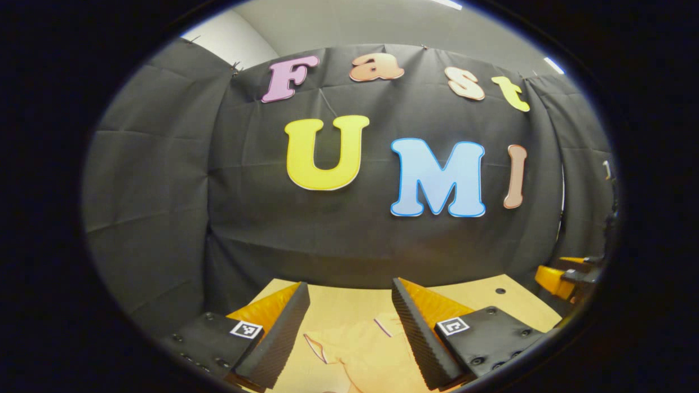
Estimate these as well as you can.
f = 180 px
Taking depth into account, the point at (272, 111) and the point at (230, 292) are 1.263 metres apart.
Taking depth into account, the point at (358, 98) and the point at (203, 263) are 1.327 metres apart.
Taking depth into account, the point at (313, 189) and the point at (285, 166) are 0.198 metres apart.
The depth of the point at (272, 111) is 0.866 metres.
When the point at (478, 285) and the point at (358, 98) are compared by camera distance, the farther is the point at (358, 98).
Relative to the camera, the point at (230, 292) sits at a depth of 0.778 metres.
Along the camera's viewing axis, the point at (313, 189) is 0.756 metres out.
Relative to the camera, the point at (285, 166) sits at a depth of 0.792 metres.
